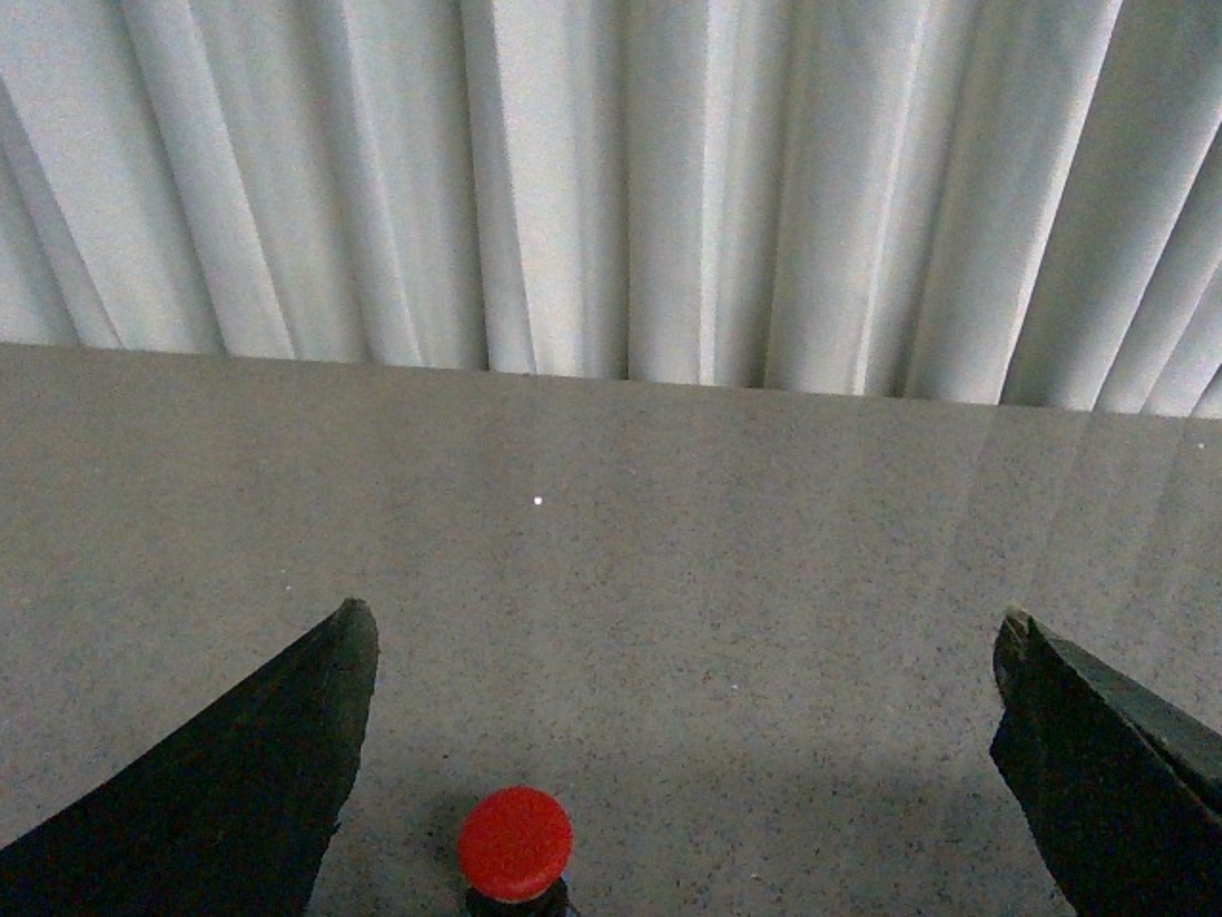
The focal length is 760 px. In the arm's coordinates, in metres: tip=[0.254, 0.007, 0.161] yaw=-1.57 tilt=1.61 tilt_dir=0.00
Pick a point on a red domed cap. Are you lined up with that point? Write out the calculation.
Red domed cap: at (512, 839)
Where the gripper would land if lowered vertically: below the image
Error right in the image ≈ -0.038 m
Error up in the image ≈ 0.085 m
Image right, in the arm's axes = (cos(yaw), sin(yaw)) = (cos(-1.57), sin(-1.57)) = (0.001, -1.000)
Image up, in the arm's axes = (-sin(yaw), cos(yaw)) = (1.000, 0.001)
Move = error right × image right + error up × image up = -0.038 × (0.001, -1.000) + 0.085 × (1.000, 0.001) = (0.085, 0.038) m
New position = tip + move = (0.254, 0.007) + (0.085, 0.038) = (0.339, 0.045) m
Distance to move = √(0.085² + 0.038²) = 0.093 m
Lined up (within 0.02 m)? 0.093 ≥ 0.02, so no
